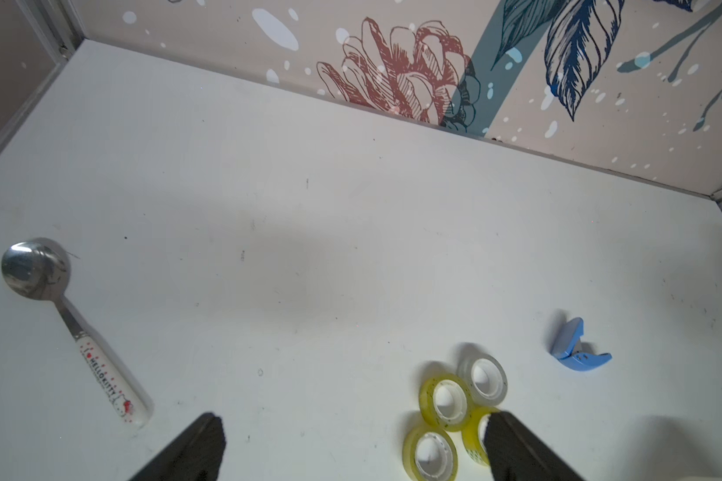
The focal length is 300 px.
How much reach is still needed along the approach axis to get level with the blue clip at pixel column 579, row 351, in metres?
approx. 0.195 metres
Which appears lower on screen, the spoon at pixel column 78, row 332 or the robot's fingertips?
the robot's fingertips
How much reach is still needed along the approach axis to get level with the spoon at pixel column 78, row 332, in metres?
approx. 0.127 metres
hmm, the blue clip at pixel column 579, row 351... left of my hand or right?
right
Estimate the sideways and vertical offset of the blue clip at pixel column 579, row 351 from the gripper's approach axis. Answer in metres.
right 0.255 metres, down 0.155 metres
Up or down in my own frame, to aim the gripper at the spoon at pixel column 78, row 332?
down
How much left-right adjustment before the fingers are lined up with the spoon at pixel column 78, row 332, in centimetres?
left 22.9 centimetres
